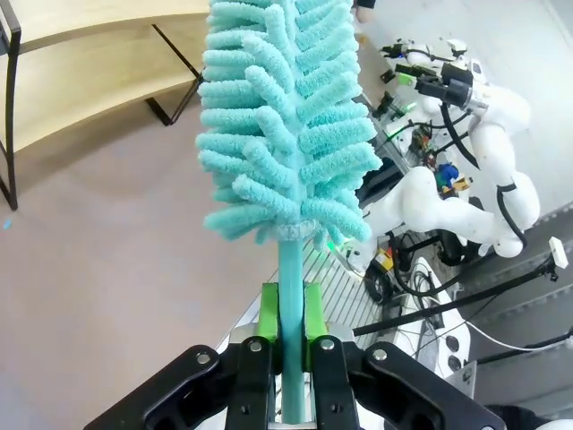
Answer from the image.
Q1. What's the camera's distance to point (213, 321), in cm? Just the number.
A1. 63

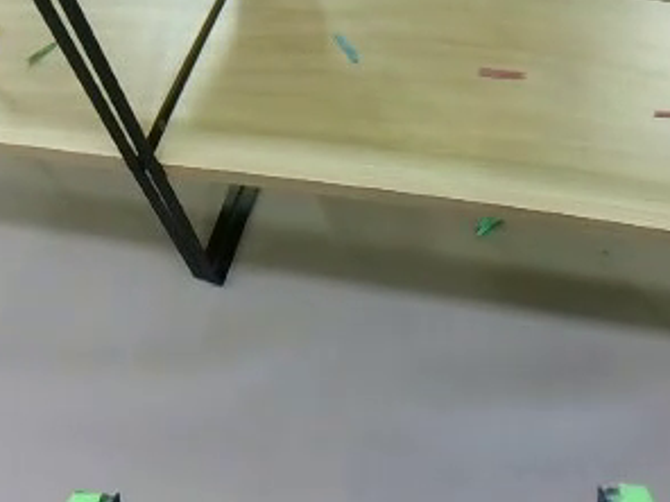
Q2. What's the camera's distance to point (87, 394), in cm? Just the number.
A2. 61

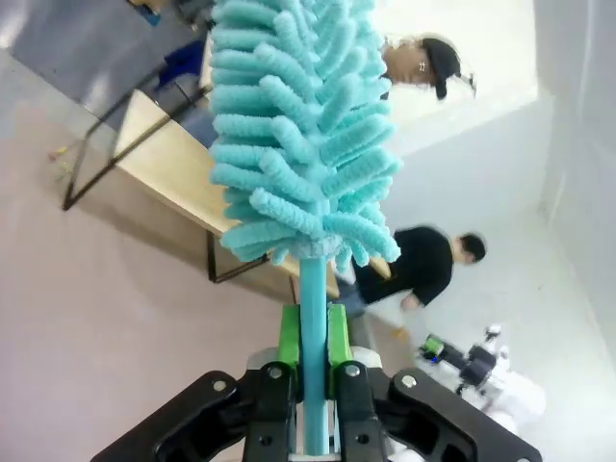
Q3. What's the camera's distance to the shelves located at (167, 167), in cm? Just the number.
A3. 67

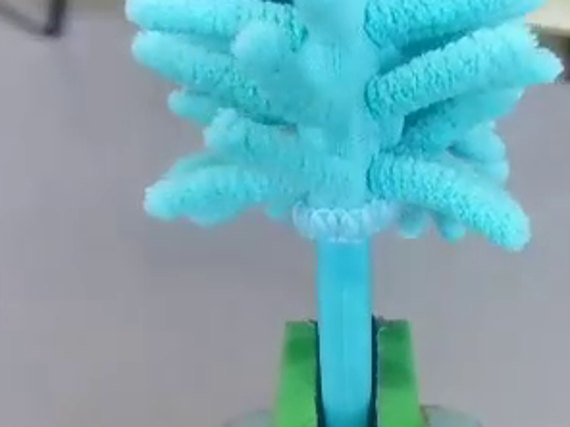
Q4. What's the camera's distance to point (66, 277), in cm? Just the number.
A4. 50

